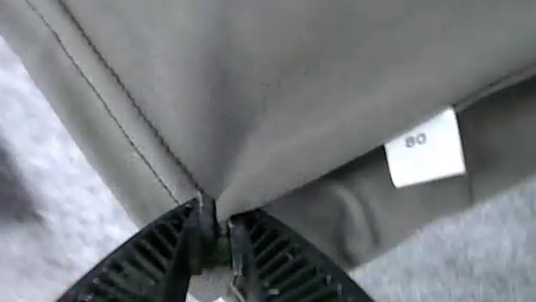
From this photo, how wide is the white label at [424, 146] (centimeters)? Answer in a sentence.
The physical width of the white label at [424, 146] comes out to 2.1 cm.
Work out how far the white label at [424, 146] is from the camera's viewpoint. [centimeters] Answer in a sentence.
Relative to the camera, the white label at [424, 146] sits at a depth of 14.2 cm.
